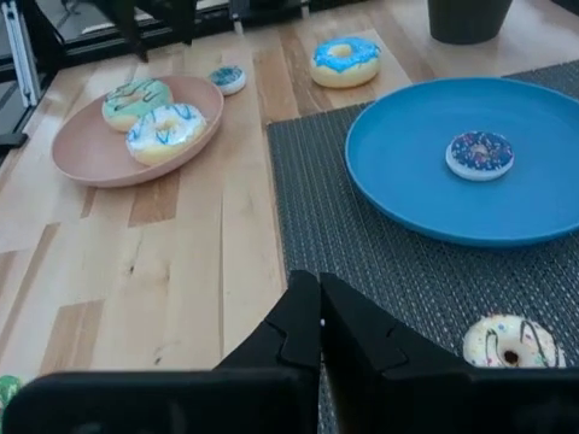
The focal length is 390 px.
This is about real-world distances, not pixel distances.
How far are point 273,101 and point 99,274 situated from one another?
26.4cm

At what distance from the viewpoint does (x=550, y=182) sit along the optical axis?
11.68 inches

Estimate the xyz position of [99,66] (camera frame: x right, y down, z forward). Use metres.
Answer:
(-0.297, -0.234, 0.608)

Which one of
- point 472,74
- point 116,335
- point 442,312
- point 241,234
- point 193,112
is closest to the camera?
point 442,312

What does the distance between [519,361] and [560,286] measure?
72 mm

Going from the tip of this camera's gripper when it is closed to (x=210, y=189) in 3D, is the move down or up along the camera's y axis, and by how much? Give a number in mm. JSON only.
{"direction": "up", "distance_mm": 45}

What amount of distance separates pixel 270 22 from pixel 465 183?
440 millimetres

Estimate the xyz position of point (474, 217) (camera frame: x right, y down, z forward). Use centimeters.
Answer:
(13.4, 0.1, 28.7)

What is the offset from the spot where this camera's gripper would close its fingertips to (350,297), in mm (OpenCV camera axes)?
(5, -2, -21)

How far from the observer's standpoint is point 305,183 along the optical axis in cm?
34.9

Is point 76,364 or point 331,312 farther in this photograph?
point 76,364

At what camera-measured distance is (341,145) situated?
14.85 inches

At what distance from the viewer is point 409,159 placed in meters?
0.337

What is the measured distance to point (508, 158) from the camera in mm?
307

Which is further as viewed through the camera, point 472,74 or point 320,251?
point 472,74

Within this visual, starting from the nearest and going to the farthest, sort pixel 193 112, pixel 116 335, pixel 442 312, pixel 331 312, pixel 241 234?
pixel 331 312
pixel 442 312
pixel 116 335
pixel 241 234
pixel 193 112

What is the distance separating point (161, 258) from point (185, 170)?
0.357 feet

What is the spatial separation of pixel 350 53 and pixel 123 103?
0.263 m

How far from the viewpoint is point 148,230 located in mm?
340

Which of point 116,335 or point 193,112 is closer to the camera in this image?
point 116,335

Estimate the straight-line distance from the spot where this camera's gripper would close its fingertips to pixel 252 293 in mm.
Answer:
179

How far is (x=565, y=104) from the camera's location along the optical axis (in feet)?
1.078

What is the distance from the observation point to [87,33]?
0.654 m

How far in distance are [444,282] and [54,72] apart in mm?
654

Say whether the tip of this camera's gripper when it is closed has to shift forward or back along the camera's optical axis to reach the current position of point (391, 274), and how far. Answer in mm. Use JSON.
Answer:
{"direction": "forward", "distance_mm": 165}

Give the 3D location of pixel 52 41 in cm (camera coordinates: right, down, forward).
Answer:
(-36.8, -27.3, 60.3)

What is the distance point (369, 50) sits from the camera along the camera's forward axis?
1.465ft
